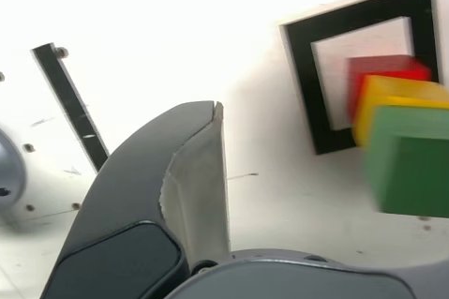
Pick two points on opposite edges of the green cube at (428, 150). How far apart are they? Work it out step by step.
Real size ≈ 5.2 cm
Opposite edges: (424, 216), (431, 108)
Apparent size = √((431 − 424)² + (216 − 108)²) = 108 px
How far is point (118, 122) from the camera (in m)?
0.305
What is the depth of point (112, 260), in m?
0.068
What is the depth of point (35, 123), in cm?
31.6
